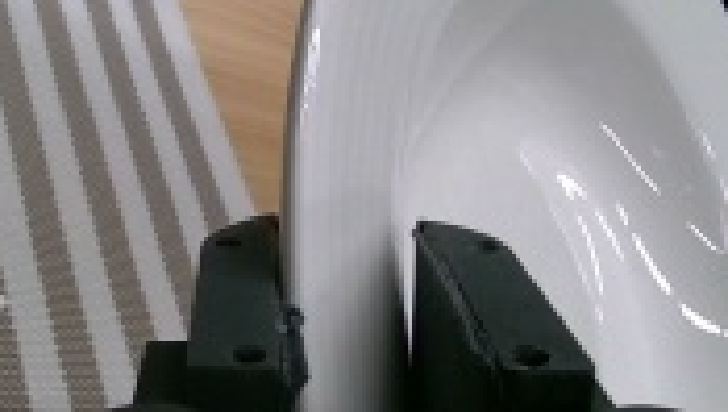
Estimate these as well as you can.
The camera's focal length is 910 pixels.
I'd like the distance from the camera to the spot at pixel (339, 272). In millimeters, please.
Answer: 94 mm
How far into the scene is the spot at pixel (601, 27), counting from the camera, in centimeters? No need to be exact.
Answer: 19 cm
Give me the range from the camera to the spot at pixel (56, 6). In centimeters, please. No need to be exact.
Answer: 32 cm
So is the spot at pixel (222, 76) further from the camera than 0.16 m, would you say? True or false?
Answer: true
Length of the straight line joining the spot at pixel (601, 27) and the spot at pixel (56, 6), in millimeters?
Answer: 209 mm
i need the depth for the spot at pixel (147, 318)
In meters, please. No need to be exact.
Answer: 0.26 m
